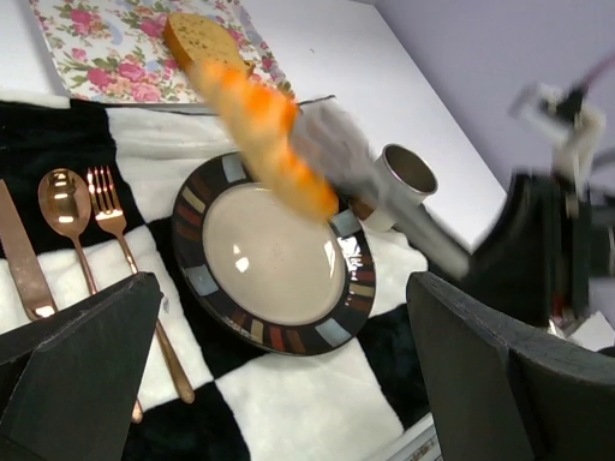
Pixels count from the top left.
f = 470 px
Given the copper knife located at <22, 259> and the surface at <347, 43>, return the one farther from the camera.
The surface at <347, 43> lies farther out.
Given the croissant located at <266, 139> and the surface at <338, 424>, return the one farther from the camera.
The surface at <338, 424> lies farther out.
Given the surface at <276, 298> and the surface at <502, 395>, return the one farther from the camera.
The surface at <276, 298> lies farther out.
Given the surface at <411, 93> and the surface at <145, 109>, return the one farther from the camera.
The surface at <411, 93> lies farther out.
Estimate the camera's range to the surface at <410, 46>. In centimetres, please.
Close to 93.6 cm.
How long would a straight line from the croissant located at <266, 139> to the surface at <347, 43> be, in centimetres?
approx 55.7 cm
